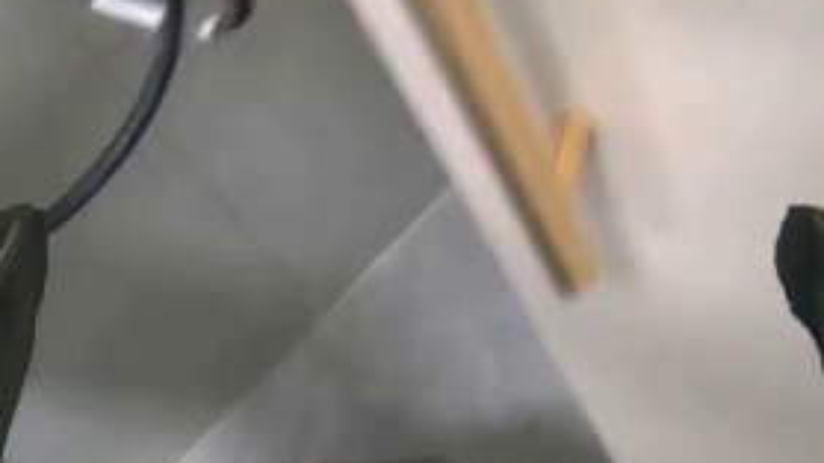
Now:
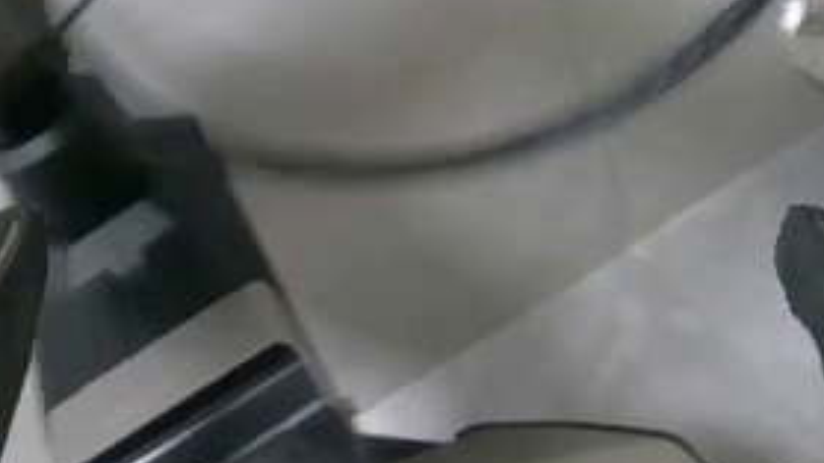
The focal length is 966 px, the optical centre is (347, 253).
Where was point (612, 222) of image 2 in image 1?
[351, 250]
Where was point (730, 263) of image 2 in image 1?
[472, 267]
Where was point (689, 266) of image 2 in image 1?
[435, 278]
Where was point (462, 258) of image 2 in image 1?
[205, 326]
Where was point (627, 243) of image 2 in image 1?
[374, 265]
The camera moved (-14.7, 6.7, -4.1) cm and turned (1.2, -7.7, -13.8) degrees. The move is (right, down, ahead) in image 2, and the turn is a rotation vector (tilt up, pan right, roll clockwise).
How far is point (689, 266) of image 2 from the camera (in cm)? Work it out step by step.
In image 1: (435, 278)
Lens distortion: small
With the camera's turn undone = (435, 278) rotated by (-1.2, 7.7, 13.8) degrees = (556, 335)
Disparity in x = 556 − 689 = -133 px
Pixels from centre = 556 − 347 = 209 px
Depth = (focal length × move right − pixels from centre × move ahead) / disparity = (966 × (-14.7) − 209 × (-4.1)) / (-133) = (-14200.2 − (-856.9)) / (-133) = -13343.3 / (-133) = 100.3 cm
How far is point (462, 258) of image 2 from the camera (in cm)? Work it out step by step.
In image 1: (205, 326)
Lens distortion: small
With the camera's turn undone = (205, 326) rotated by (-1.2, 7.7, 13.8) degrees = (319, 325)
Disparity in x = 319 − 462 = -143 px
Pixels from centre = 319 − 347 = -28 px
Depth = (focal length × move right − pixels from centre × move ahead) / disparity = (966 × (-14.7) − (-28) × (-4.1)) / (-143) = (-14200.2 − 114.8) / (-143) = -14315 / (-143) = 100.1 cm
